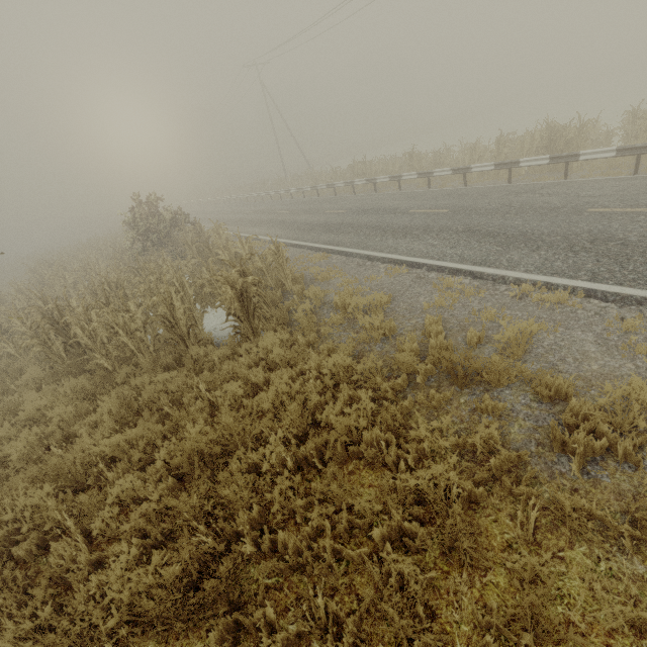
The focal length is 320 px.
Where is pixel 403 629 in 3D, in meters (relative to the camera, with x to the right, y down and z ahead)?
(0.64, 2.43, 2.57)

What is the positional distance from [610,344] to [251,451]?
5.29 m

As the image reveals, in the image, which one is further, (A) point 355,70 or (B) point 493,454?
(A) point 355,70

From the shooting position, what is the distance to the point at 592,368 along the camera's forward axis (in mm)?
4285

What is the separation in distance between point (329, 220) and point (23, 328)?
11913mm

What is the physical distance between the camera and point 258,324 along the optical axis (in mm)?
7320

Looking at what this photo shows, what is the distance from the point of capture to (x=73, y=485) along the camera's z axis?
4.95m

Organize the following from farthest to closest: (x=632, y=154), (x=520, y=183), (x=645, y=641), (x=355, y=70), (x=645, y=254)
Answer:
1. (x=355, y=70)
2. (x=520, y=183)
3. (x=632, y=154)
4. (x=645, y=254)
5. (x=645, y=641)

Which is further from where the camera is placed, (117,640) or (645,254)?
(645,254)

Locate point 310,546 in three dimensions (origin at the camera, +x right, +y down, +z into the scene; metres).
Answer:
(-0.14, 2.40, 3.49)

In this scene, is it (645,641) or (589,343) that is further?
(589,343)

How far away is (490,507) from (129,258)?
19.0 metres

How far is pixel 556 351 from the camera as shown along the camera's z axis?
186 inches

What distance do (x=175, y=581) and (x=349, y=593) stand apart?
65.5 inches

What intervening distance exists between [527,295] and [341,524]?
523 centimetres

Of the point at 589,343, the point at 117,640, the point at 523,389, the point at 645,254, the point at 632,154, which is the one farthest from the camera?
the point at 632,154

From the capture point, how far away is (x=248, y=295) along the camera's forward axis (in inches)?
277

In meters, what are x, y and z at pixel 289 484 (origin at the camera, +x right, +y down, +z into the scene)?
(-0.39, 1.87, 3.74)

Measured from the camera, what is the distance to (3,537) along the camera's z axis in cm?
434

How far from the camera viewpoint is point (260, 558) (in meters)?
3.52

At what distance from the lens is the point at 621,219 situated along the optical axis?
7203 millimetres

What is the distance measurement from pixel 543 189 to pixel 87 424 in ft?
46.6
